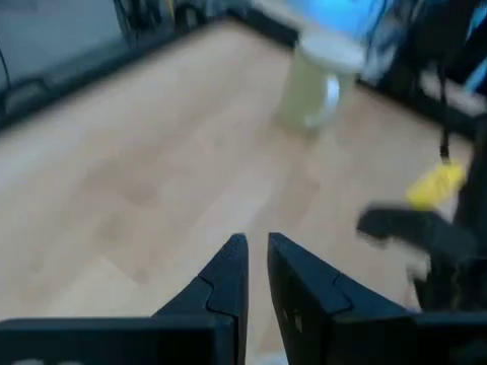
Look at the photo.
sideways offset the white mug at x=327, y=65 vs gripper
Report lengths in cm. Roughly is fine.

12 right

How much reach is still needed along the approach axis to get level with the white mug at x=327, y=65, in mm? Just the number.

342

